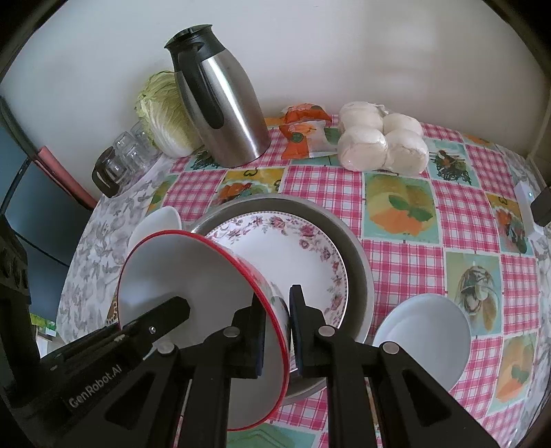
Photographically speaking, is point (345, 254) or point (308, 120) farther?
point (308, 120)

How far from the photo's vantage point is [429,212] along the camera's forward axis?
24.3cm

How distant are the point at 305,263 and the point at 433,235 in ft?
0.61

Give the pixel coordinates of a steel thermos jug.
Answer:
(220,103)

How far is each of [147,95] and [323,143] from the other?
1.120ft

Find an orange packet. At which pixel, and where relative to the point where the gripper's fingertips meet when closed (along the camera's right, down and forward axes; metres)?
(303, 131), offset (0.047, -0.212, 0.189)

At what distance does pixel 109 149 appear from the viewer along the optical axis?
43.1 cm

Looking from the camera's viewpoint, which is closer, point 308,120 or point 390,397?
point 390,397

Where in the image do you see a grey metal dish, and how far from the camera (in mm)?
(358, 248), 199 mm

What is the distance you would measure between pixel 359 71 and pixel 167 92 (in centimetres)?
38.1

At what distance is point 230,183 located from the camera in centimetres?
36.5

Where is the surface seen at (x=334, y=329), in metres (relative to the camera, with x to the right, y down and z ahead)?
(0.024, 0.038, 0.078)

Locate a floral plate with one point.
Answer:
[293,248]

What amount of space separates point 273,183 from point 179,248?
0.24 meters

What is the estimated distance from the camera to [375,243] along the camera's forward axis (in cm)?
25.0

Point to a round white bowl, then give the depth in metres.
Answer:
[424,331], 0.163 metres

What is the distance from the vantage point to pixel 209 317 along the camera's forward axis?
0.461 feet

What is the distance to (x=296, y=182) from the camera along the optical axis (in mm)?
324

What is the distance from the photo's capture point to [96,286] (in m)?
0.34

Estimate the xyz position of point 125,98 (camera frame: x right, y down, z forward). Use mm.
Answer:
(-471, -437, 434)

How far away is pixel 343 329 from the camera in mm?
168

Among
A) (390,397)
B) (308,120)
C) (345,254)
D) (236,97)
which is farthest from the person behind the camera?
(308,120)
